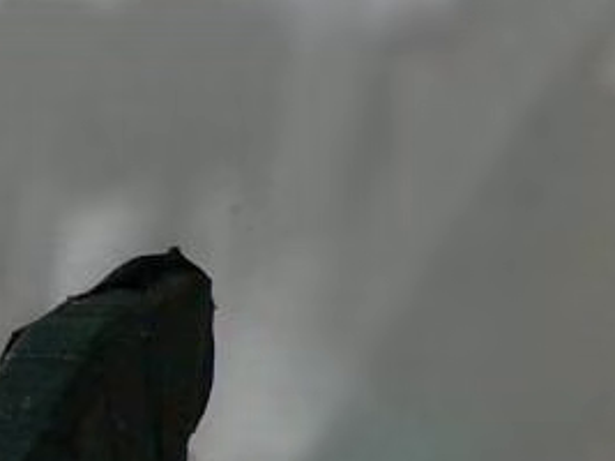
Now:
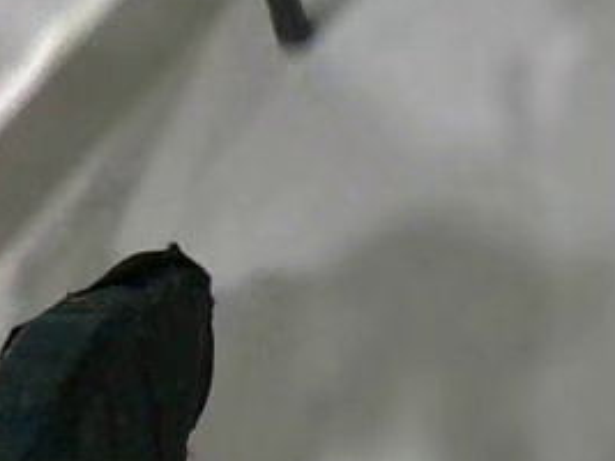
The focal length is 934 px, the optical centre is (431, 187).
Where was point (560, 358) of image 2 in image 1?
[367, 84]
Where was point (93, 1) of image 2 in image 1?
out of view
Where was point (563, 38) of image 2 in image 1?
out of view
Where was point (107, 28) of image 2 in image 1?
out of view
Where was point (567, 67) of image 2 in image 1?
out of view
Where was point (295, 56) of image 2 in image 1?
out of view
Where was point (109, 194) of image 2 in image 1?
out of view
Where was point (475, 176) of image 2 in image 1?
out of view
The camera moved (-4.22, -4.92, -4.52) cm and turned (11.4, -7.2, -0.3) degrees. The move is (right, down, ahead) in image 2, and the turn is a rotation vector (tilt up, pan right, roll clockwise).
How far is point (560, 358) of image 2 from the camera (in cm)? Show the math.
Match in image 1: (367, 84)
Lens distortion: small
Without the rotation = (367, 84) rotated by (-11.4, 7.2, 0.3) degrees = (485, 271)
Shift in y = 271 - 358 = -87 px
Pixels from centre = 271 - 187 = 84 px
Depth = (focal length · move down - pixels from centre · move ahead) / shift = (934 · (-4.92) - 84 · (-4.52)) / (-87) = (-4595.28 - (-379.68)) / (-87) = -4215.6 / (-87) = 48.5 cm
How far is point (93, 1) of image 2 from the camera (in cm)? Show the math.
Match in image 1: out of view, so can't triangulate
Depth ≈ 59.7 cm
